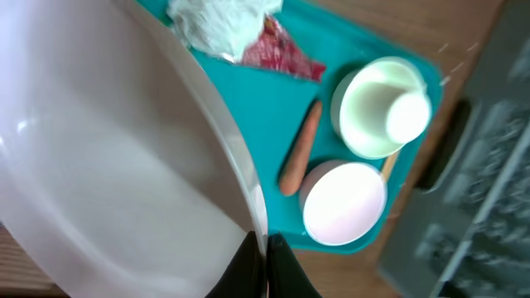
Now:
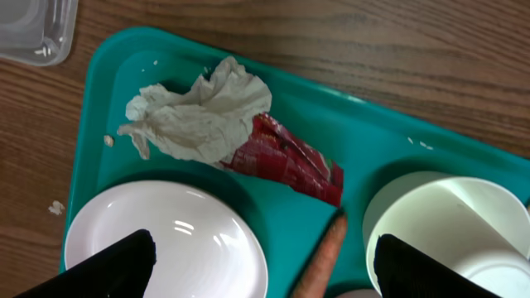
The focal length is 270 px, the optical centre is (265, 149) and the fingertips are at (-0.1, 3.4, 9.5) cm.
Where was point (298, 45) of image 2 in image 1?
out of view
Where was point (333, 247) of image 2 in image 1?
[314, 122]
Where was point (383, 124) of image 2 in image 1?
[341, 34]
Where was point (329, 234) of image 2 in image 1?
[310, 114]
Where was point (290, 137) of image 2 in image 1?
[287, 37]
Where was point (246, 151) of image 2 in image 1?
[253, 51]
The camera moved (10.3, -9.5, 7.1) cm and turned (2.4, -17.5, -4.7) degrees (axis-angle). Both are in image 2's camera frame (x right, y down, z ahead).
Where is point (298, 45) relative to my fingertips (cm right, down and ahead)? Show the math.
In image 1: out of view, so can't triangulate
Depth ~ 20.9 cm
Right of the camera ~ 2.5 cm
Down from the camera ~ -8.2 cm
Offset = (right, down, depth) - fingertips = (2.5, -8.2, 20.9) - (-0.1, 3.4, 9.5) = (2.6, -11.6, 11.4) cm
If I closed now, would that point be between the fingertips? no
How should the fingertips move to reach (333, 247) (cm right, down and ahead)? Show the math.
In image 1: (314, 122)
Lens distortion: small
With the camera's turn undone = (314, 122) rotated by (-2.4, 17.5, 4.7) degrees = (409, 139)
Shift in y = 139 - 247 = -108 px
Pixels from centre = 139 - 149 = -10 px
Depth = (focal length * move down - pixels from centre * move ahead) / shift = (270 * (-9.5) - (-10) * 7.1) / (-108) = (-2565 - (-71)) / (-108) = -2494 / (-108) = 23.1 cm
Right of the camera = (x - centre x) * depth / focal length = (333 - 265) * 23.1 / 270 = 5.8 cm
Down from the camera = (y - centre y) * depth / focal length = (247 - 149) * 23.1 / 270 = 8.4 cm
Offset = (right, down, depth) - fingertips = (5.8, 8.4, 23.1) - (-0.1, 3.4, 9.5) = (5.9, 5.0, 13.6) cm
If I closed now, would that point be between the fingertips? no
